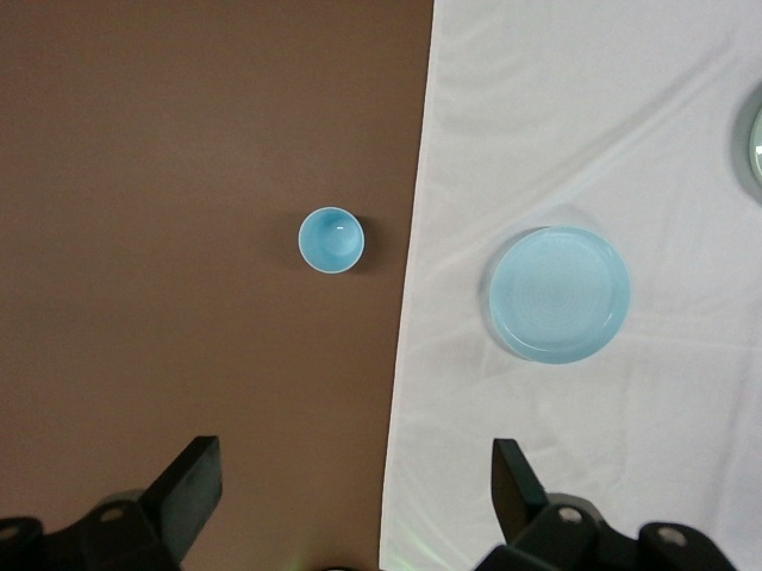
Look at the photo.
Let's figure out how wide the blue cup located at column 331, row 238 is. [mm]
86 millimetres
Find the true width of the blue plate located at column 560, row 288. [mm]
184 millimetres
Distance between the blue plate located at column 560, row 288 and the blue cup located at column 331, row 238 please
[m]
0.311 metres
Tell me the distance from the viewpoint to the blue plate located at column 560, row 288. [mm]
613 millimetres
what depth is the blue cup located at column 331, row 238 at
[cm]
61.1 centimetres
